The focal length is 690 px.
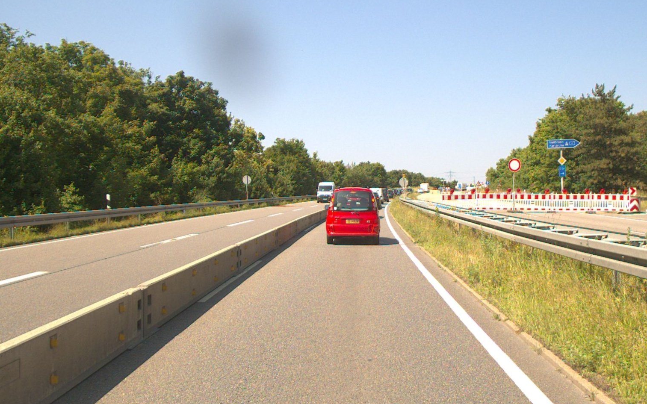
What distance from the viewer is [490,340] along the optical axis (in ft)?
23.8

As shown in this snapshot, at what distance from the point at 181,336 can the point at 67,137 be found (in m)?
30.5

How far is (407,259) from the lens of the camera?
16.2 m

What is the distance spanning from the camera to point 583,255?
28.6 feet

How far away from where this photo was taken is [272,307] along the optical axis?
30.3 feet

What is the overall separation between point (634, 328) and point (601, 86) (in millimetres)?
69954

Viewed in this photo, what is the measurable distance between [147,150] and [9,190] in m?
21.3

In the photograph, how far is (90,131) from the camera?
1462 inches

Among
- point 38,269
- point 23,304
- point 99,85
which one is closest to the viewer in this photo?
point 23,304

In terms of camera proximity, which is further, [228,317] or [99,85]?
[99,85]

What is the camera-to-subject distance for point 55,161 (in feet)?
103

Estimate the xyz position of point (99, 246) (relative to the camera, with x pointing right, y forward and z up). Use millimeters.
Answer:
(-6175, 19449, -1182)

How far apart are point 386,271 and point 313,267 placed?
1.61 metres

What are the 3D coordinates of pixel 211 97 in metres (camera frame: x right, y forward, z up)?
(-10.87, 68.03, 9.77)

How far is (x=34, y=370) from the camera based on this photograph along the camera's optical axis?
4.75 metres

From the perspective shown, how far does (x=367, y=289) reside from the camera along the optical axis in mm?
11084

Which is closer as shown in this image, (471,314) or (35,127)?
(471,314)

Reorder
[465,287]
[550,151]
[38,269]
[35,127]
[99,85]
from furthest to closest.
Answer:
1. [550,151]
2. [99,85]
3. [35,127]
4. [38,269]
5. [465,287]

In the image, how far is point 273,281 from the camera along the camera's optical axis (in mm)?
12042

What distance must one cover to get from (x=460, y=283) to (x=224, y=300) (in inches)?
163

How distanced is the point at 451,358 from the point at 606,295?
87.8 inches

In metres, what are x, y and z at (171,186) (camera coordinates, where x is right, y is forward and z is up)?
(-10.84, 49.91, 1.07)

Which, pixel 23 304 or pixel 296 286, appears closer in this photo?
pixel 23 304
